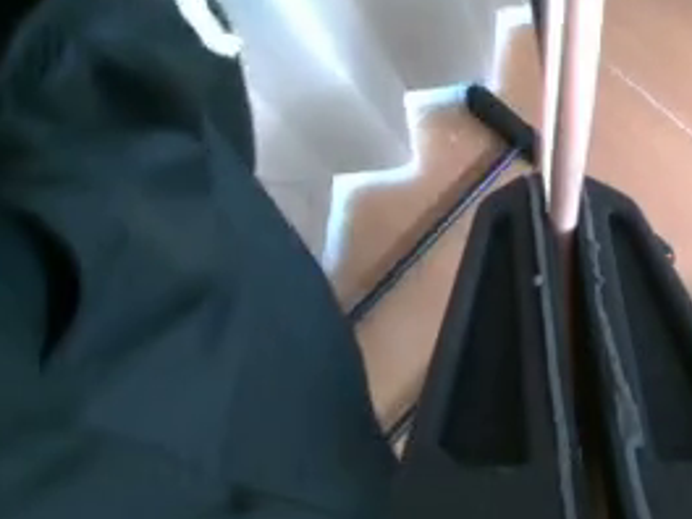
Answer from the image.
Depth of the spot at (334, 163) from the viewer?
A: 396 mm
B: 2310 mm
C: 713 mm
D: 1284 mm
D
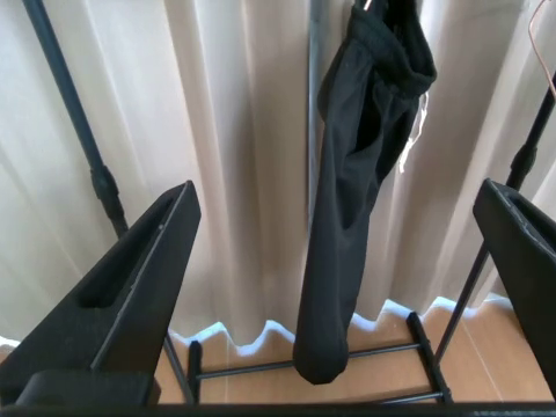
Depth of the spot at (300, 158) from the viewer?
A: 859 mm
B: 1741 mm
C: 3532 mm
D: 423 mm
A
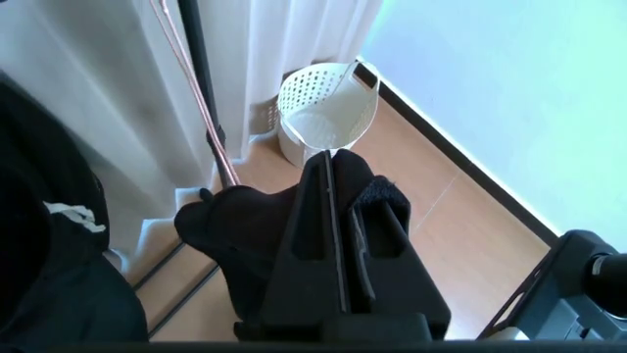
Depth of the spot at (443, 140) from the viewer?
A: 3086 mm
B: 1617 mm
B
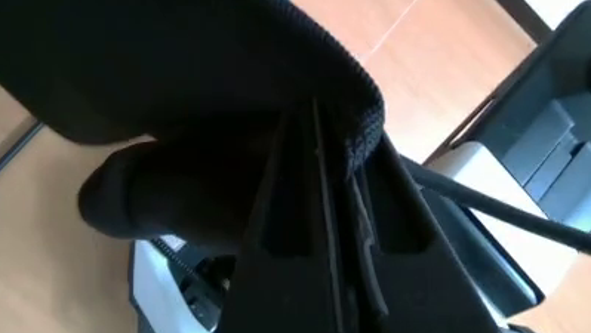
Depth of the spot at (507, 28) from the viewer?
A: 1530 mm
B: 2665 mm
A
